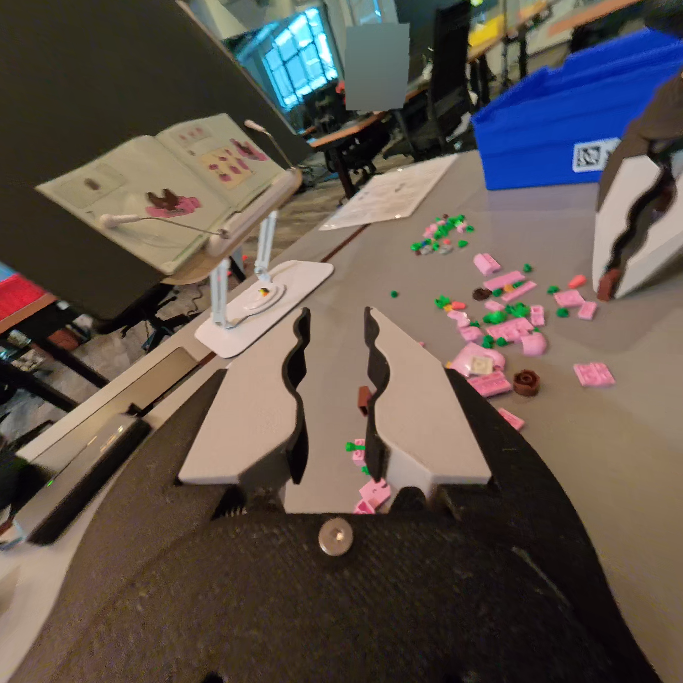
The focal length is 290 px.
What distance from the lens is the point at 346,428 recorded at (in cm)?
23.8

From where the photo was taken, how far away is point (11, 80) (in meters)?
0.226

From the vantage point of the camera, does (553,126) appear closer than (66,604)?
No

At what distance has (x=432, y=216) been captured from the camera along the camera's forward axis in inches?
18.35

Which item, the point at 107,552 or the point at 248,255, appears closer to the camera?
the point at 107,552

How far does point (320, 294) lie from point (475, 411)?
0.361 meters

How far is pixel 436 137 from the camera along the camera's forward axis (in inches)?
74.96

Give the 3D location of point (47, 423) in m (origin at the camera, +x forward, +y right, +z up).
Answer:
(1.889, -1.938, -0.541)

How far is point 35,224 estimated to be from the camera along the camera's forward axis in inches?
8.24

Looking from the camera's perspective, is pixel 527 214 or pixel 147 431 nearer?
pixel 147 431

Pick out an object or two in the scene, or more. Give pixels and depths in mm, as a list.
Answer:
- white sheet (391, 196): 611 mm
- blue bin (576, 122): 323 mm
- grey table (594, 455): 162 mm

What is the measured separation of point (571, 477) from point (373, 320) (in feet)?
0.478

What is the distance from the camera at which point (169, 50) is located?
13.09 inches

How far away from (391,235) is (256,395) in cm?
44.9

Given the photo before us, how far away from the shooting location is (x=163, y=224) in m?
0.265

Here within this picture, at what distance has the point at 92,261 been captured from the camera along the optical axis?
225mm

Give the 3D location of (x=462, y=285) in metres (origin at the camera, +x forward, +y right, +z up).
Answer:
(0.312, 0.132, 0.061)

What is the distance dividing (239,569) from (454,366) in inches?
8.58
